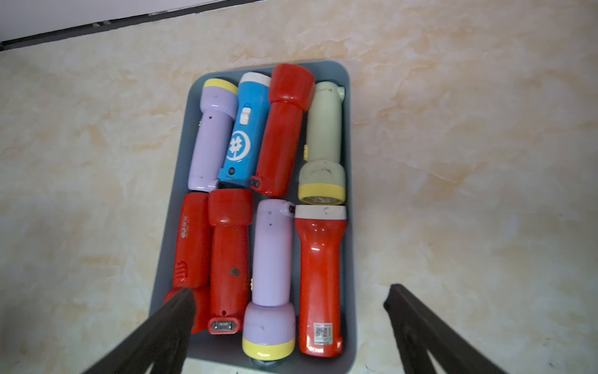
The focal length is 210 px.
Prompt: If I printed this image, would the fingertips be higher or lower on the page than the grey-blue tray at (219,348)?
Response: Higher.

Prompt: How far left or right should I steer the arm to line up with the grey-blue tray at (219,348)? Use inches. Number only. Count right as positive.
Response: -2.7

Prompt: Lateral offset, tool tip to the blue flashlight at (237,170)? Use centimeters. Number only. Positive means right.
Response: -5.9

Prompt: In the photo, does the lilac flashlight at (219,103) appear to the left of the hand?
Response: Yes.

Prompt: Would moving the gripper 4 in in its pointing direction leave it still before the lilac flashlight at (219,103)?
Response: Yes.

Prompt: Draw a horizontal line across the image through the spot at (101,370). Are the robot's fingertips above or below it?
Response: Above.

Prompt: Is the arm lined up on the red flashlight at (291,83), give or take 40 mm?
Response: No.

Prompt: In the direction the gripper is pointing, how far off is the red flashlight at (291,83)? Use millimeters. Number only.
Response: 165

